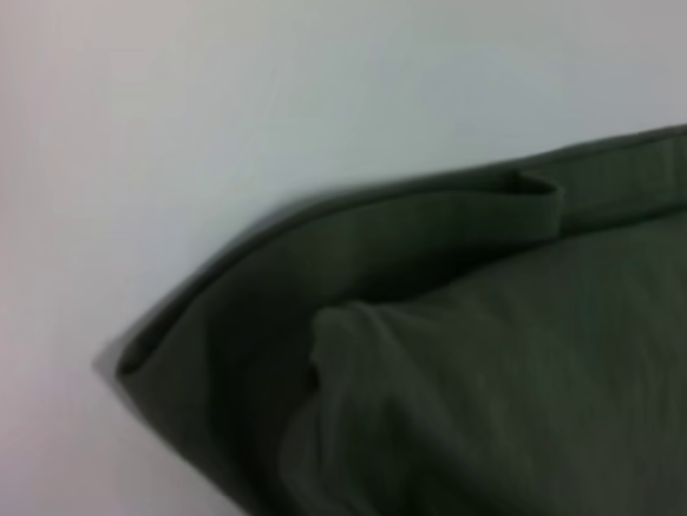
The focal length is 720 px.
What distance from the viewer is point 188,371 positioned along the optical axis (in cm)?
15.9

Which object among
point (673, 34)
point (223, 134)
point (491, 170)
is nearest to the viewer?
point (223, 134)

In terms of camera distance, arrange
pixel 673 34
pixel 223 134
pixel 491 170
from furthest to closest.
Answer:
pixel 673 34, pixel 491 170, pixel 223 134

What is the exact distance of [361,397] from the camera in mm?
149

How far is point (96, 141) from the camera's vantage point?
0.154 meters

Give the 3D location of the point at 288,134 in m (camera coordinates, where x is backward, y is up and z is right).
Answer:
(-0.183, 0.032, -0.014)

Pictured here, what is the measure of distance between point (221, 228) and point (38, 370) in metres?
0.051

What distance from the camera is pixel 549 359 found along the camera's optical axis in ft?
0.630

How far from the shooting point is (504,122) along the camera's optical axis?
0.755 feet

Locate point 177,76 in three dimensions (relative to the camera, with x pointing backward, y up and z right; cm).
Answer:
(-16.6, 4.2, -3.8)

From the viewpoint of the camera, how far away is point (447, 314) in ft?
0.581

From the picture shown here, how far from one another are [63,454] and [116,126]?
0.230ft

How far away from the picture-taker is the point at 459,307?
0.597 feet

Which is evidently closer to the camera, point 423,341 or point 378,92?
point 423,341

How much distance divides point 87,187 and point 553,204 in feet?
0.442

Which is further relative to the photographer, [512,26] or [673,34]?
[673,34]

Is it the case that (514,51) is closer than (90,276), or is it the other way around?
(90,276)

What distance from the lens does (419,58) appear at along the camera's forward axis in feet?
0.689

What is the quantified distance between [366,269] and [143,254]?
0.198 ft

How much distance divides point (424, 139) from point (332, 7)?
0.045m

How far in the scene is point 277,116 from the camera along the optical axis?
181mm

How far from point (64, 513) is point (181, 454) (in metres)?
0.026

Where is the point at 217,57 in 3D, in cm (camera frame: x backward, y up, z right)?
(-17.2, 4.8, -3.0)
